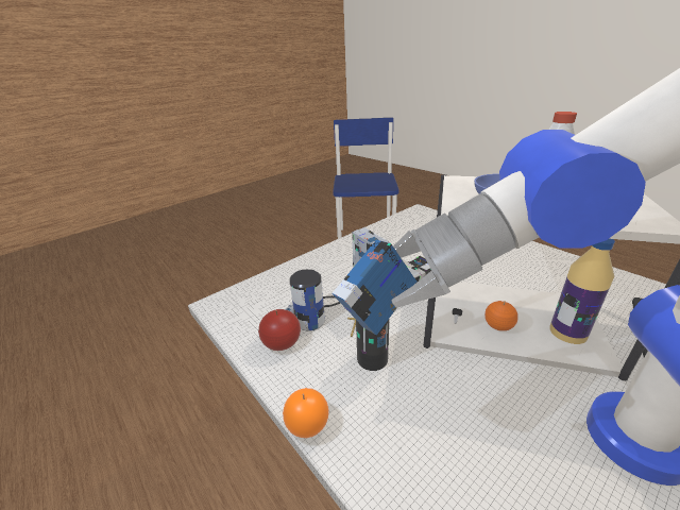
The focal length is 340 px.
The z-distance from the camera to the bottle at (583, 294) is 60.9cm.
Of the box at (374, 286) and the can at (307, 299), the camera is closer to the box.
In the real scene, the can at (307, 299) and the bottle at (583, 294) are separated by 50.5cm, point to point.
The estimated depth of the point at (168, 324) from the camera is 191.1cm.
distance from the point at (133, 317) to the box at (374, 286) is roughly 203.0cm
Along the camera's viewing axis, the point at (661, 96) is 29.5cm out.
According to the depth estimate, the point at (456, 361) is 65.4cm from the camera.
